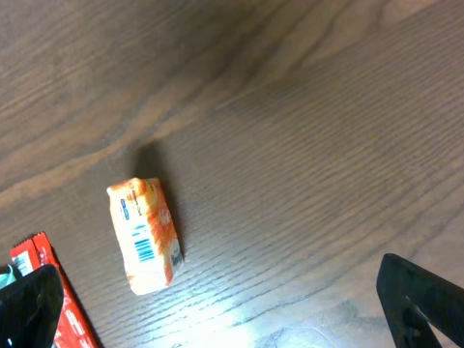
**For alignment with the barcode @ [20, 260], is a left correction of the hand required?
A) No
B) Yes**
B) Yes

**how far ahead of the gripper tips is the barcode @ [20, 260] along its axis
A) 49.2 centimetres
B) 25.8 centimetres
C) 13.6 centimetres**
C) 13.6 centimetres

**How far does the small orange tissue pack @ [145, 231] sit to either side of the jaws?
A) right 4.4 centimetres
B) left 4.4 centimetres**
B) left 4.4 centimetres

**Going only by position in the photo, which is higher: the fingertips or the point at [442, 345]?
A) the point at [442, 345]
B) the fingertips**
B) the fingertips

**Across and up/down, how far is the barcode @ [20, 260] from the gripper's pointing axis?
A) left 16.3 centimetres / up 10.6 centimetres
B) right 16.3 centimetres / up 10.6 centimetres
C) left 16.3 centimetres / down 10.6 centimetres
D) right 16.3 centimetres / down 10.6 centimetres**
C) left 16.3 centimetres / down 10.6 centimetres

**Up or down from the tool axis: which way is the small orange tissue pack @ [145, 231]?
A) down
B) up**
A) down

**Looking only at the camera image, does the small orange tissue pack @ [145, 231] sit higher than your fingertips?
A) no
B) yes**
B) yes

